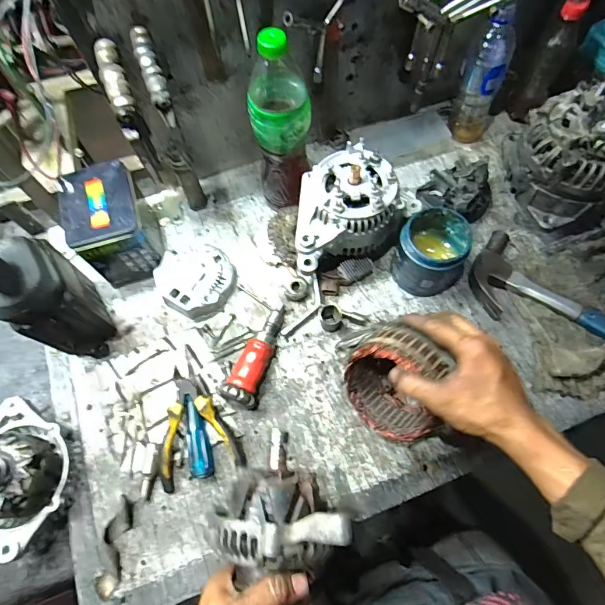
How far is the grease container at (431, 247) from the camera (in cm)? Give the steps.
Opposite edges: (432, 207), (432, 296)
Actual span parallel to the image plane ≈ 12.7 cm
Apparent span = 296 - 207 = 89 px
Focal length ≈ 400 px
Depth = focal length × actual span / apparent span = 400 × 12.7 / 89 = 57.1 cm
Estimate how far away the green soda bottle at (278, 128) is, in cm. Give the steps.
Opposite edges: (264, 27), (298, 203)
Actual span parallel to the image plane ≈ 23.9 cm
Apparent span = √((298 - 264)² + (203 - 27)²) = 179 px
Depth = focal length × actual span / apparent span = 400 × 23.9 / 179 = 53.4 cm
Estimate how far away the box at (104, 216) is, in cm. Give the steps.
Opposite edges: (86, 167), (133, 283)
Actual span parallel to the image plane ≈ 18.4 cm
Apparent span = √((133 - 86)² + (283 - 167)²) = 125 px
Depth = focal length × actual span / apparent span = 400 × 18.4 / 125 = 58.9 cm
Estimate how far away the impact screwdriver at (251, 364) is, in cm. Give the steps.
Opposite edges: (282, 306), (247, 409)
Actual span parallel to the image plane ≈ 14.8 cm
Apparent span = √((282 - 247)² + (409 - 306)²) = 109 px
Depth = focal length × actual span / apparent span = 400 × 14.8 / 109 = 54.3 cm
